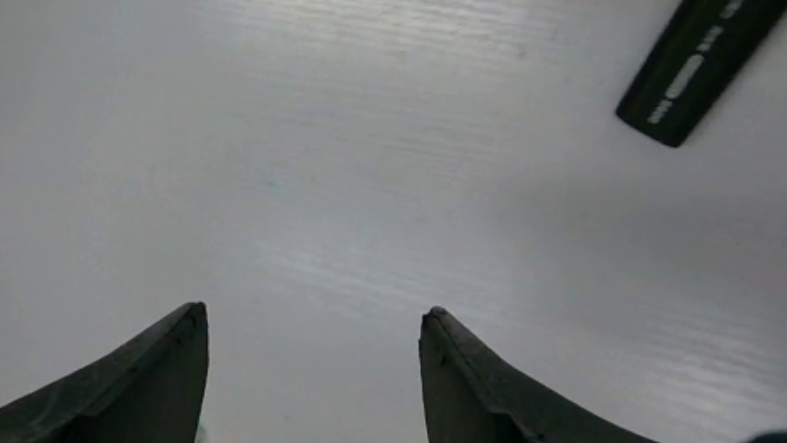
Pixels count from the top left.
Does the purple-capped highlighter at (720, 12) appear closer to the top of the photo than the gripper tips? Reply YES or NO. YES
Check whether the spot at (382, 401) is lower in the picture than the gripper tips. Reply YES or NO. YES
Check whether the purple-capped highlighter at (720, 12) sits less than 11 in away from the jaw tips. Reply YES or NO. YES
